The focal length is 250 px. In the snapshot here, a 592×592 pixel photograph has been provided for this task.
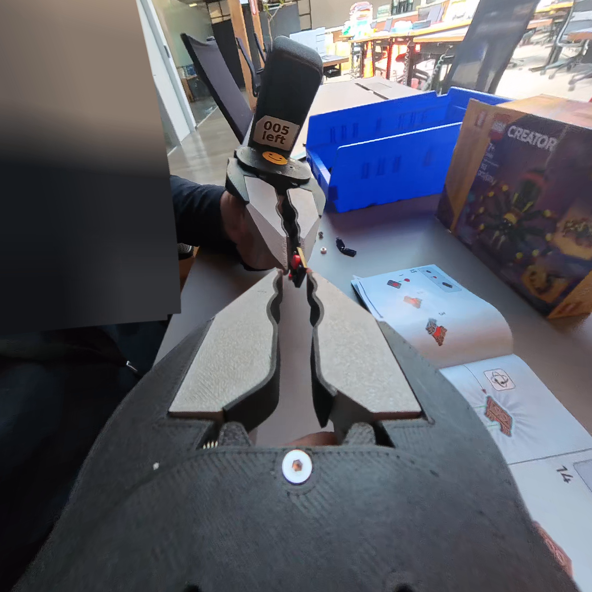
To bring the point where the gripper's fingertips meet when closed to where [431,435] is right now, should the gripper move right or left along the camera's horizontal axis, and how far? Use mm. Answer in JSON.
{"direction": "right", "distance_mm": 33}

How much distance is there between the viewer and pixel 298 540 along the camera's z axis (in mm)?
41

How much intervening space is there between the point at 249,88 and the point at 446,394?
5.336 m

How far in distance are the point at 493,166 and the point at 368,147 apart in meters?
0.149

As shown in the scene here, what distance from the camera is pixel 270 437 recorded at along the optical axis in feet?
0.634

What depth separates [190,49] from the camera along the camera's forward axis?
778 mm

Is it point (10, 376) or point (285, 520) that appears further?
point (10, 376)

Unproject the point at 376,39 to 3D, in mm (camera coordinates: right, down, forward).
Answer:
(1284, -4119, 3985)

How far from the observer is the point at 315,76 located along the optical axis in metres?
0.198

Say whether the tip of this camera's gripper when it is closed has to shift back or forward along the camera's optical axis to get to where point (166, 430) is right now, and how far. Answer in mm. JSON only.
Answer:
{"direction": "back", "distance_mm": 93}

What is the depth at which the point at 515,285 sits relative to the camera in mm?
253

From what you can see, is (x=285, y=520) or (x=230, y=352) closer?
(x=285, y=520)

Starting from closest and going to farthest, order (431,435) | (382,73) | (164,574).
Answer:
(164,574), (431,435), (382,73)

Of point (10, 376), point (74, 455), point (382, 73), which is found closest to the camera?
point (10, 376)

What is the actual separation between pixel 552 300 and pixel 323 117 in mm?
465

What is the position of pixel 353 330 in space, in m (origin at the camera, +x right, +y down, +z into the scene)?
(0.021, 0.013, 0.091)

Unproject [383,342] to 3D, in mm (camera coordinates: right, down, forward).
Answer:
(30, 16, 85)

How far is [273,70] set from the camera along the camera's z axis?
194mm

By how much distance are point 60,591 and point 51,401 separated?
0.891 feet

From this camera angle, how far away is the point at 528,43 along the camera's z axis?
4327 mm

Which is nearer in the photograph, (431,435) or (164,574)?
(164,574)

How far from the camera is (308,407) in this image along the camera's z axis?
205 mm

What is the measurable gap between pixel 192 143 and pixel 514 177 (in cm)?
491.9

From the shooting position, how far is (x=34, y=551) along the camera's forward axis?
0.221 metres

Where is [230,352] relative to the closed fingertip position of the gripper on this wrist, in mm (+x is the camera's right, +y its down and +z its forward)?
(-21, 32, -72)

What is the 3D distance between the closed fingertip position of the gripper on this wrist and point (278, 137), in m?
0.170

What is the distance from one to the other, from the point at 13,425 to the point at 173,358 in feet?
0.762
